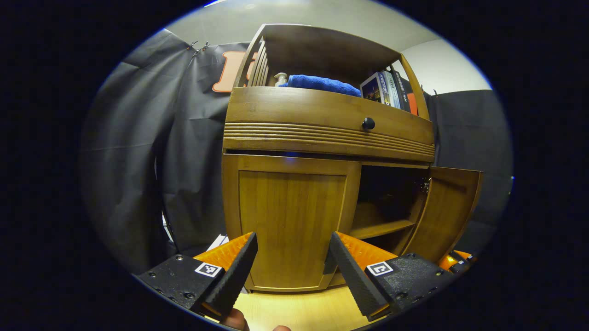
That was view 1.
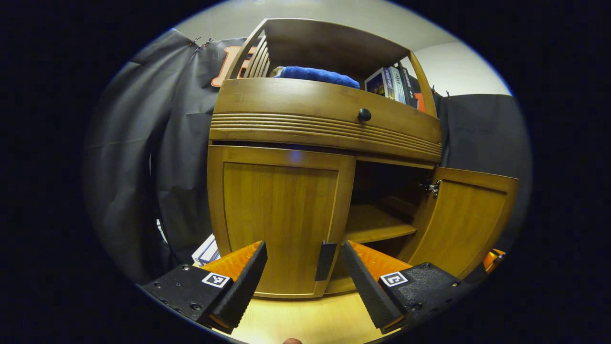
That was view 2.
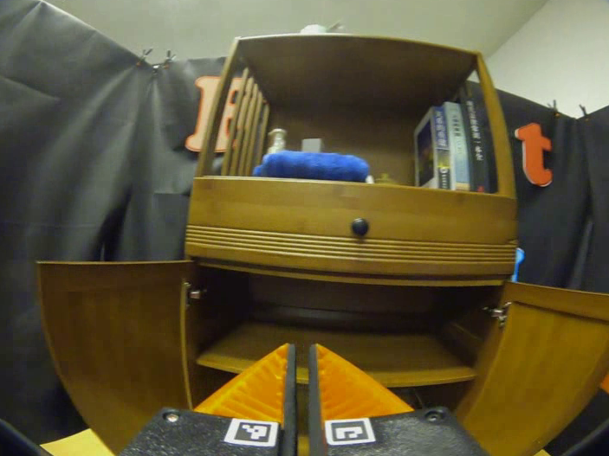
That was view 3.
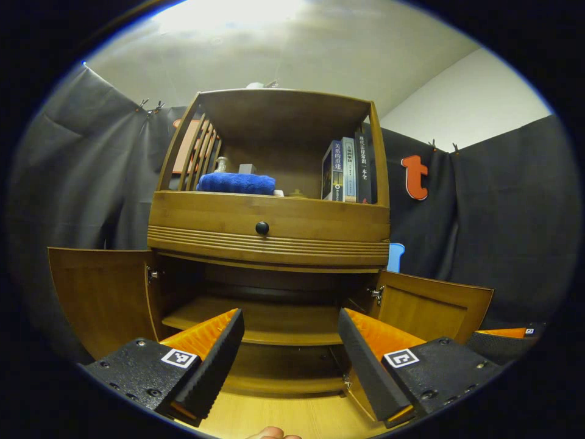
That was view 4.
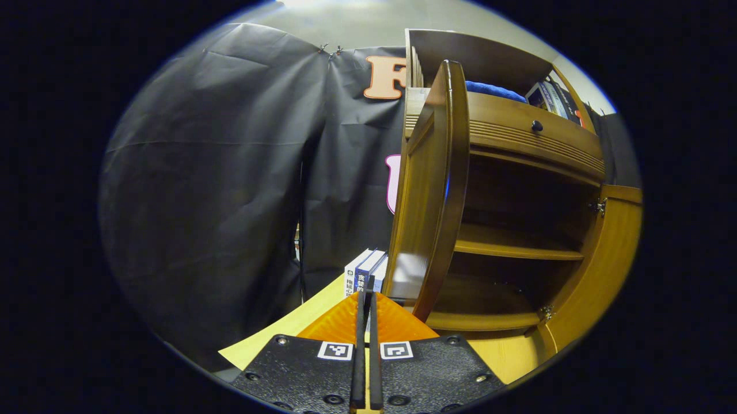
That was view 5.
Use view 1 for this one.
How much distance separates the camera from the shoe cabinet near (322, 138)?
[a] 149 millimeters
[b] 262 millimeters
b

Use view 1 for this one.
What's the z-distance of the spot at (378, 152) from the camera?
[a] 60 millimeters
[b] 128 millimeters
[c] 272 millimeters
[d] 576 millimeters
c

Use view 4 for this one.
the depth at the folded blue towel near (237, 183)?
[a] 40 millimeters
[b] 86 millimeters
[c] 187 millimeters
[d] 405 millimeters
d

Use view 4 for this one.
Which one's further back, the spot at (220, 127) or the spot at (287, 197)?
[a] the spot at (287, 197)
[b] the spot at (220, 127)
b

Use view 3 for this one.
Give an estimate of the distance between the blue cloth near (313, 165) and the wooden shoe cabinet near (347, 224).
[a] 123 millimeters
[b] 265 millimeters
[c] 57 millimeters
a

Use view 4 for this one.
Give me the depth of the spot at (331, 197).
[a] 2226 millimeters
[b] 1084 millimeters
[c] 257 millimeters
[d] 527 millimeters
d

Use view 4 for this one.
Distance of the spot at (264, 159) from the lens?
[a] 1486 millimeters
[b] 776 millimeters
b

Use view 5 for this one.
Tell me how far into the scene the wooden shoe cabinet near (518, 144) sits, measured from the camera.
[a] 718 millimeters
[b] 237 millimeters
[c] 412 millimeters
b

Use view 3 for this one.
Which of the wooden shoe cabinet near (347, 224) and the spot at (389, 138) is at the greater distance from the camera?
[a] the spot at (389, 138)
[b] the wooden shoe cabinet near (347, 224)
a

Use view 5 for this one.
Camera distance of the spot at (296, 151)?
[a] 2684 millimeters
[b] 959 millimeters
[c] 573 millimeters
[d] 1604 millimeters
c

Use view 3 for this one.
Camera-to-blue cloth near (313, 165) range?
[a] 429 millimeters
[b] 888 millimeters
a

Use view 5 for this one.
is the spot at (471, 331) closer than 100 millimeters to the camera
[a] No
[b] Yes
a

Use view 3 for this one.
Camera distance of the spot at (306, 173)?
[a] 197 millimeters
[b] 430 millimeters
b

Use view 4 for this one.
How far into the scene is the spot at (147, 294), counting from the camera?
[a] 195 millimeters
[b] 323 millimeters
b

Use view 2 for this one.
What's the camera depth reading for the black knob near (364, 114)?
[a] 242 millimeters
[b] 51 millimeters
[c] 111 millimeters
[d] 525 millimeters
a

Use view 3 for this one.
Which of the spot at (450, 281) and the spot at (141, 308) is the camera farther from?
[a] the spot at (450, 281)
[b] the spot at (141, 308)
a

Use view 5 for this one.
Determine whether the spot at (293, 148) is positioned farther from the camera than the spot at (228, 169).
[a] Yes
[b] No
a

